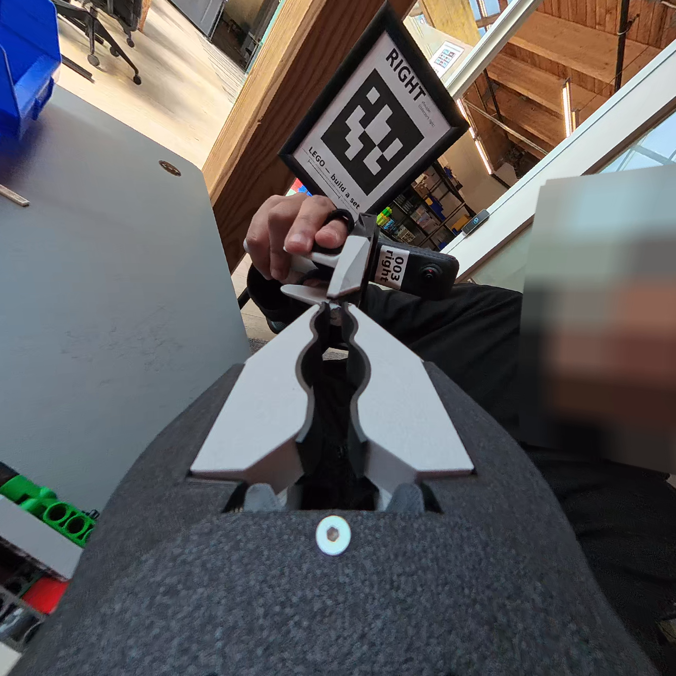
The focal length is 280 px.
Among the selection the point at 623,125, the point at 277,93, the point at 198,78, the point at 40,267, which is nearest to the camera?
the point at 40,267

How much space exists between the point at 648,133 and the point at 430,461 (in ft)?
7.012

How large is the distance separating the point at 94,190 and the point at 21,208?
9.6cm

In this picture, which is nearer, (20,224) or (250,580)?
(250,580)

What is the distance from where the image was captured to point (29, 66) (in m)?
0.356

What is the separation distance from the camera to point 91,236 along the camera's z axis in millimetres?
296

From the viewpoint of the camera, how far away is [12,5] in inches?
12.77

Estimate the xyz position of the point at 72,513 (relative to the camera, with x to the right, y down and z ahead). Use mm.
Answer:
(-102, 67, 109)

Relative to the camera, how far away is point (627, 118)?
1.293 m

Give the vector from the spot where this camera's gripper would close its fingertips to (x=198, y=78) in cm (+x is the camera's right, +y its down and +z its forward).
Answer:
(-194.3, -359.4, 379.4)

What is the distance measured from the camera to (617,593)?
0.270 m

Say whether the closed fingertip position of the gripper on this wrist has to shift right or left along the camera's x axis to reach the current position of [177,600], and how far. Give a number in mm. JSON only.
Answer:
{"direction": "left", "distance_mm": 24}

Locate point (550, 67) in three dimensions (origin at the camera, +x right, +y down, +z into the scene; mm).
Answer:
(3051, -3880, 4072)

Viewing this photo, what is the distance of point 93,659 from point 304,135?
0.735m

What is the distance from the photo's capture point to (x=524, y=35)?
3.676 metres

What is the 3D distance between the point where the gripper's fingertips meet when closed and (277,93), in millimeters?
737

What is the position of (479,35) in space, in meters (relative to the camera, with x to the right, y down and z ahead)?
(2.119, -4.530, 4.241)

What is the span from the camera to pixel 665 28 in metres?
2.547

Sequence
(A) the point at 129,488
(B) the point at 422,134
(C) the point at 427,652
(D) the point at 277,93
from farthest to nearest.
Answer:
(D) the point at 277,93 → (B) the point at 422,134 → (A) the point at 129,488 → (C) the point at 427,652

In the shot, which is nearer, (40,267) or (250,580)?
(250,580)

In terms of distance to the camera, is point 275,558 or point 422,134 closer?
point 275,558

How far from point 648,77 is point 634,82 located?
46mm

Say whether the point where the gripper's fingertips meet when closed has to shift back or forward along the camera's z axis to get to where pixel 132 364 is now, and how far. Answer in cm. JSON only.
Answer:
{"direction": "forward", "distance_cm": 9.2}

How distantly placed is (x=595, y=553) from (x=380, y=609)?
0.400m

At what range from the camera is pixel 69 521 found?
0.350 feet

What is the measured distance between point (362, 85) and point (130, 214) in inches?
19.05

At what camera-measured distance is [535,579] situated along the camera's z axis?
0.147 feet
